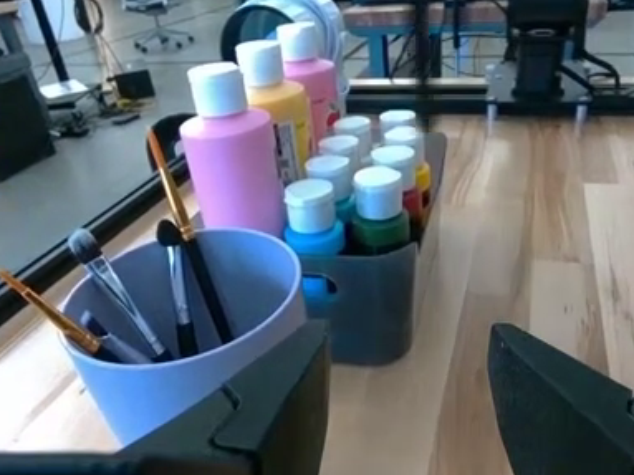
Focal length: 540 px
pointing line of jaws within 4 centimetres of the brush located at x=85, y=249

No.

How far is the cup located at x=143, y=393 from the end of the gripper fingers, in centimetres?

8.0 centimetres.

